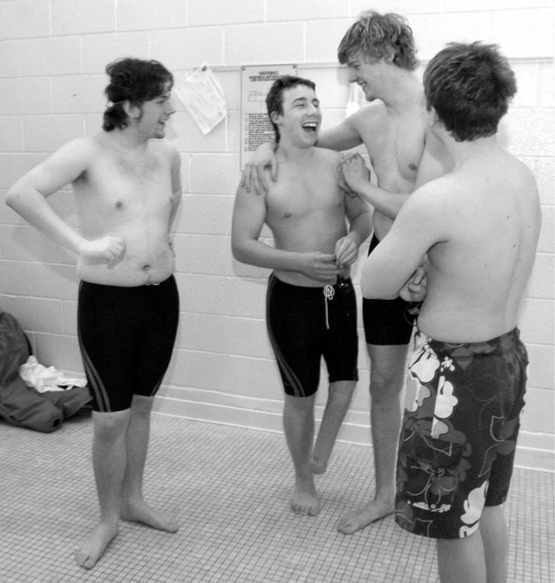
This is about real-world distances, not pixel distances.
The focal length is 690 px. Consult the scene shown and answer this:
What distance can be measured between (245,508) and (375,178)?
1.48 meters

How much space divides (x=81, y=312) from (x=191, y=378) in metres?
1.39

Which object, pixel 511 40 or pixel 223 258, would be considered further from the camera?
pixel 223 258

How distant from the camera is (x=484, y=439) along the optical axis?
1.56m

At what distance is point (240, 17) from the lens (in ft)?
10.1

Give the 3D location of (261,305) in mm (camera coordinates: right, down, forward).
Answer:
(-76, 66, 3316)

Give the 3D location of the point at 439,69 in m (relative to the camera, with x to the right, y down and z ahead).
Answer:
(0.34, -0.47, 1.45)

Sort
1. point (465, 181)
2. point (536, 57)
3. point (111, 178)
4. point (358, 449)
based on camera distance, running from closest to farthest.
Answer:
point (465, 181), point (111, 178), point (536, 57), point (358, 449)

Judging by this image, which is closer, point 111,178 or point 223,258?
point 111,178

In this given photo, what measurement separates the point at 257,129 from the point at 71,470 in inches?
66.6

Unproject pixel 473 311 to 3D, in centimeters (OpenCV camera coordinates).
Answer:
(44, 4, 154)

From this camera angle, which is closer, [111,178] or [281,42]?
[111,178]

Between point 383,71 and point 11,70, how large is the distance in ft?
7.07

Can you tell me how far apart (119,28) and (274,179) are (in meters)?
1.43

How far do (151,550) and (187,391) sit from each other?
1248mm

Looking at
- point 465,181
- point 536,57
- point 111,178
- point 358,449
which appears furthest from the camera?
point 358,449

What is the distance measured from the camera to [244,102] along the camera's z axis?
313 centimetres

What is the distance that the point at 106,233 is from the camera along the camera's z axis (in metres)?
2.19

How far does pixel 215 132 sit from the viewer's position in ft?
10.6

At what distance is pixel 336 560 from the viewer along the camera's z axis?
229cm

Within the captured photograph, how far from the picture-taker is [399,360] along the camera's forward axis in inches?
95.3

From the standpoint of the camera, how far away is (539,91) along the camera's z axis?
2766 millimetres

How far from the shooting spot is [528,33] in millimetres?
2727
